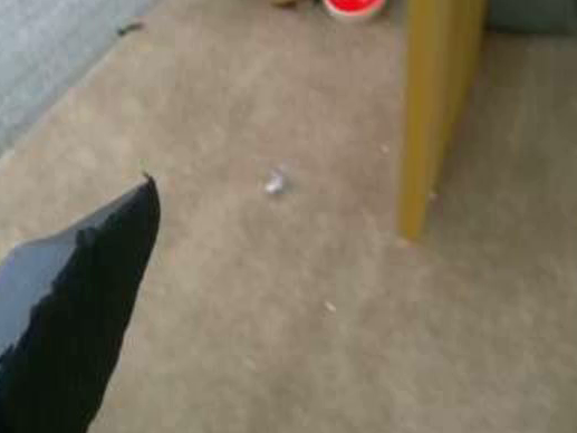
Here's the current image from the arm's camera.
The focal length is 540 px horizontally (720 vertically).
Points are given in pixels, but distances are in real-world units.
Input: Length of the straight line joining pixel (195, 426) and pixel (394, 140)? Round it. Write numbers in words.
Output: thirty-nine centimetres
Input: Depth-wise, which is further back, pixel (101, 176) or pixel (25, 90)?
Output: pixel (25, 90)
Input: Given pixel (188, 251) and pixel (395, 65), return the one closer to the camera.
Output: pixel (188, 251)
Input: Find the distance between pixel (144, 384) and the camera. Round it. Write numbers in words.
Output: fifty-five centimetres
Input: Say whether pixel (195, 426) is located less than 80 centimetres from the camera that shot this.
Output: yes
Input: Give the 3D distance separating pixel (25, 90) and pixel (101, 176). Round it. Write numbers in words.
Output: twenty-five centimetres
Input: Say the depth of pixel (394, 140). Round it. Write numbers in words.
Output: seventy-three centimetres
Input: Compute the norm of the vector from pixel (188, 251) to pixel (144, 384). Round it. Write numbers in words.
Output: fourteen centimetres
